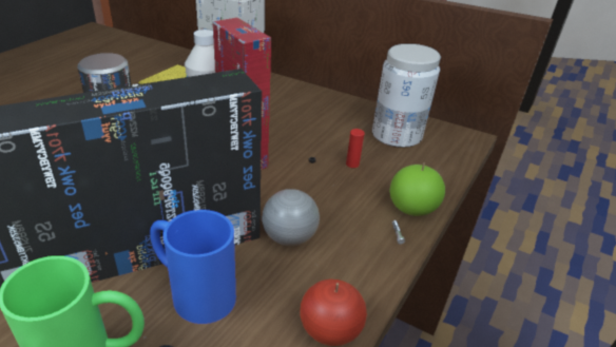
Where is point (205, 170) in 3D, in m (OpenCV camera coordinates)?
(-0.106, -0.003, 0.493)

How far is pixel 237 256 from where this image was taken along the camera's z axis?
555 millimetres

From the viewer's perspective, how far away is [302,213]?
1.769ft

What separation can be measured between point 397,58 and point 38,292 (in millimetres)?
542

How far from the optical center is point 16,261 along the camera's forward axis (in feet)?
1.467

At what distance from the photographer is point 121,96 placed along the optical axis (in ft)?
1.466

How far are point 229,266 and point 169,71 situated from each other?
54.4cm

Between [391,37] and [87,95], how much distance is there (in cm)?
61.5

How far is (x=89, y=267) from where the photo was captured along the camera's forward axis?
0.491 metres

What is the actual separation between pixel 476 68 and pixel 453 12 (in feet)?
0.331

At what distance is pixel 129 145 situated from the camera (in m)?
0.438

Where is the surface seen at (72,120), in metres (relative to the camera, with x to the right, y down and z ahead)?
(-0.203, -0.046, 0.405)

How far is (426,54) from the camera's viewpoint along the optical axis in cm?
72.5

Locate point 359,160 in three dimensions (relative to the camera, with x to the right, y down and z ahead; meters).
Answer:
(0.073, -0.018, 0.719)

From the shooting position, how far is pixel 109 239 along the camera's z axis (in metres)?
0.484

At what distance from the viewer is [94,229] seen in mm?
469
